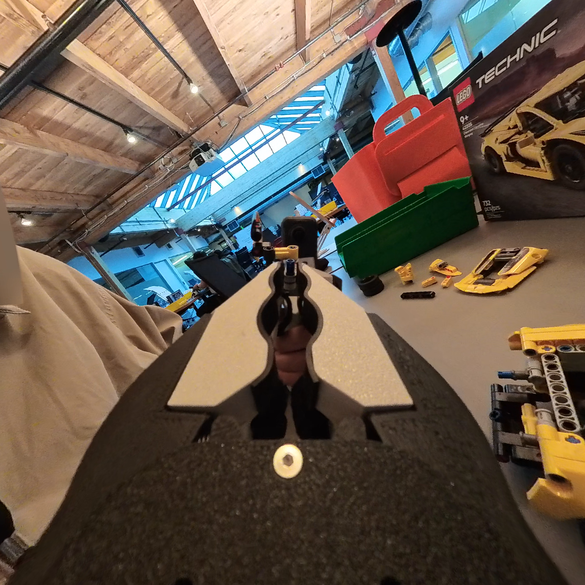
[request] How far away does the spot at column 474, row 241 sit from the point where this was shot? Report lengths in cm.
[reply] Approximately 46.2 centimeters.
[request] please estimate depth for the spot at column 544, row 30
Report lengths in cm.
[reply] It's about 29.2 centimeters away.
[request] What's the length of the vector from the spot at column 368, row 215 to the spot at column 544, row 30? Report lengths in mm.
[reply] ~590 millimeters
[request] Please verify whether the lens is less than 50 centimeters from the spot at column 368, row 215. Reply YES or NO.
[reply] NO.
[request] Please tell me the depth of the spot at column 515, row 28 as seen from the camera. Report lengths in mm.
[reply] The spot at column 515, row 28 sits about 3465 millimeters away.
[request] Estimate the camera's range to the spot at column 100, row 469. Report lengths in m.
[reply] About 0.052 meters from the camera.
